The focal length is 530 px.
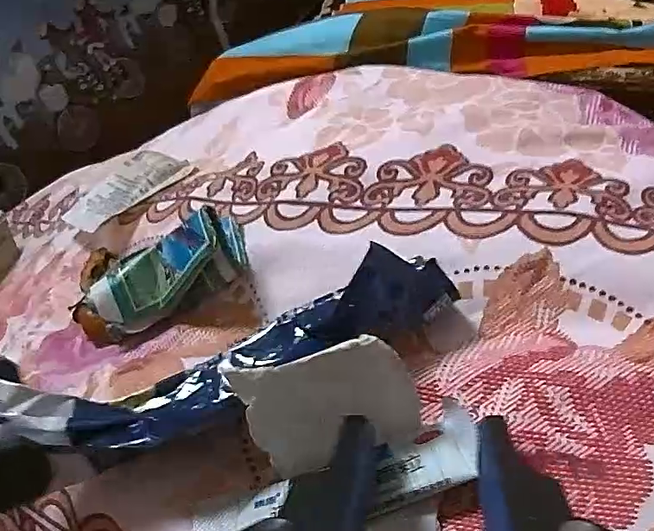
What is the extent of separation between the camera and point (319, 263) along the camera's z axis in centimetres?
18.6

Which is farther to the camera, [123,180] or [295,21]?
[295,21]

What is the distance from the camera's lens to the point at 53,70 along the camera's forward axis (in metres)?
0.833

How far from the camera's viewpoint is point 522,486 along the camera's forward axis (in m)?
0.086

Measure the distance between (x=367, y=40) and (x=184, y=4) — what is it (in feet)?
2.492

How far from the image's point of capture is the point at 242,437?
0.140 m

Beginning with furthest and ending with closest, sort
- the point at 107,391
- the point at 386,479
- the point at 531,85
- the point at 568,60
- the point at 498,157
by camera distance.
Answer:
the point at 568,60
the point at 531,85
the point at 498,157
the point at 107,391
the point at 386,479

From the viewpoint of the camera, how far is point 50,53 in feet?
2.690

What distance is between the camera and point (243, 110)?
0.278 metres

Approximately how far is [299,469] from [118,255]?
160mm

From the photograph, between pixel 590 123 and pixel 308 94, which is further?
pixel 308 94

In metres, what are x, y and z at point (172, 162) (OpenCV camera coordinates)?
(-0.083, -0.055, 0.272)

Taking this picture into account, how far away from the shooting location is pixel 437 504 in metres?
0.110

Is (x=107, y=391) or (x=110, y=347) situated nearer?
(x=107, y=391)

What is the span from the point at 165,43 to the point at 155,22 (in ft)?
0.187

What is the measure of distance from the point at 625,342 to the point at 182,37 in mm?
1202

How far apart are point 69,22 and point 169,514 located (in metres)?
0.988

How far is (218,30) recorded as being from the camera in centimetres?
121.9

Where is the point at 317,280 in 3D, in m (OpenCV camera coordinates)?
(-0.003, 0.005, 0.183)

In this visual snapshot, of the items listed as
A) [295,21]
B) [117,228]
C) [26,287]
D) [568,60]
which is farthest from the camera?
[295,21]

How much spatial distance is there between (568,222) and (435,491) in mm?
96

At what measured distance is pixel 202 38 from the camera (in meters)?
1.175

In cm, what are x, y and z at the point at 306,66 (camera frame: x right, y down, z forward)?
(-2.8, -21.9, 55.8)
